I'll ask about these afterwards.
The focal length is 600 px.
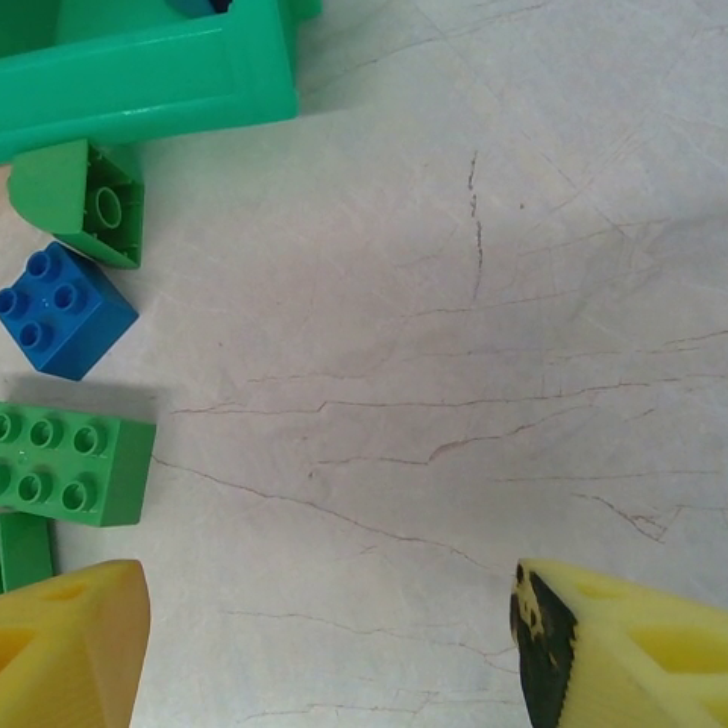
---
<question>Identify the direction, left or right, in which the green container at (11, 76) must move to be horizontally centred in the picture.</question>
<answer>Right</answer>
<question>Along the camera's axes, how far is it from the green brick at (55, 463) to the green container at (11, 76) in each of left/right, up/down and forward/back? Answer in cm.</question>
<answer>1.4 centimetres to the left, 11.6 centimetres up and 0.1 centimetres forward</answer>
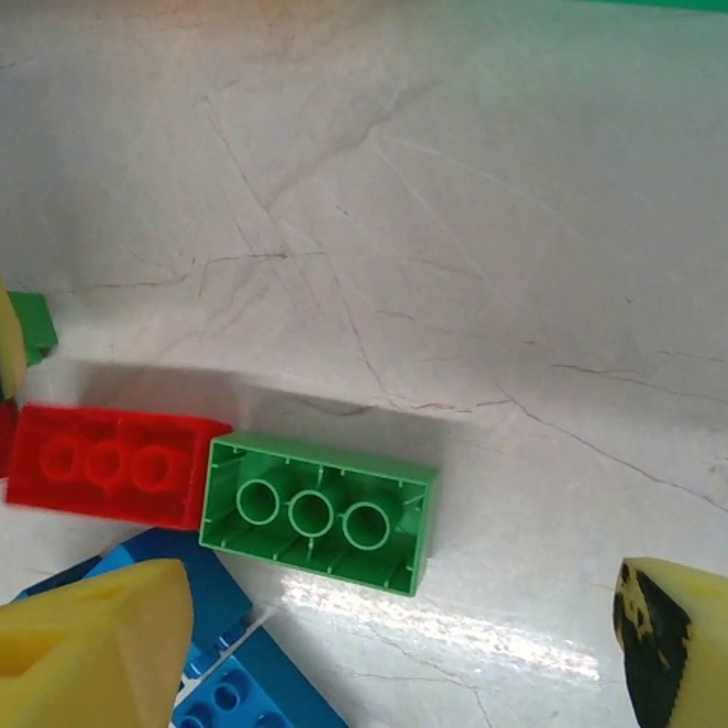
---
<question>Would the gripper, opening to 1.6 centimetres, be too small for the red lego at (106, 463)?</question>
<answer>Yes</answer>
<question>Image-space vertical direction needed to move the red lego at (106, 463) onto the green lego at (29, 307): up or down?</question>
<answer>Up</answer>
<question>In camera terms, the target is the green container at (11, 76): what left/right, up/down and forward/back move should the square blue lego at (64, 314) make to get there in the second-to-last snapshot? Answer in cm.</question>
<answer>1.3 centimetres to the left, 7.1 centimetres up and 0.8 centimetres back</answer>
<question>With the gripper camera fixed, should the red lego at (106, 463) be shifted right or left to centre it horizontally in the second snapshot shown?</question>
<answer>Right</answer>
